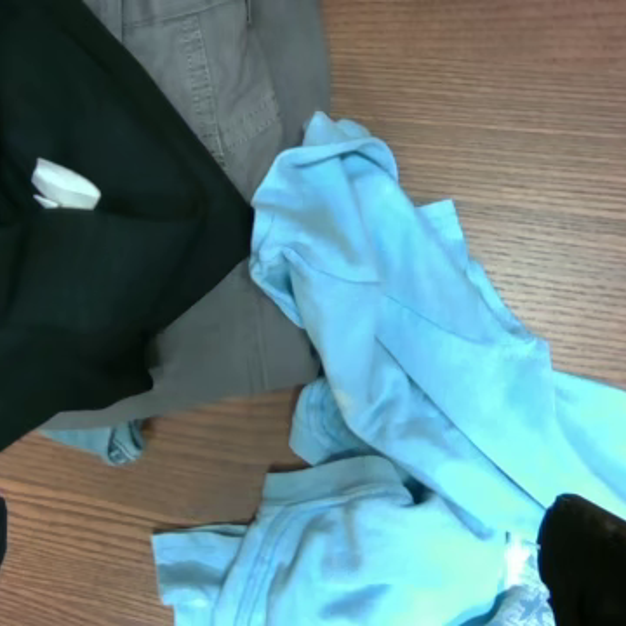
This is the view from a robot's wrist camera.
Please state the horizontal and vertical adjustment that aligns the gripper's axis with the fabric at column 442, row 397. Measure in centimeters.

right: 8.9 cm, down: 10.0 cm

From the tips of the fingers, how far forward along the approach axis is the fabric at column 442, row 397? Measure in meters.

0.181 m

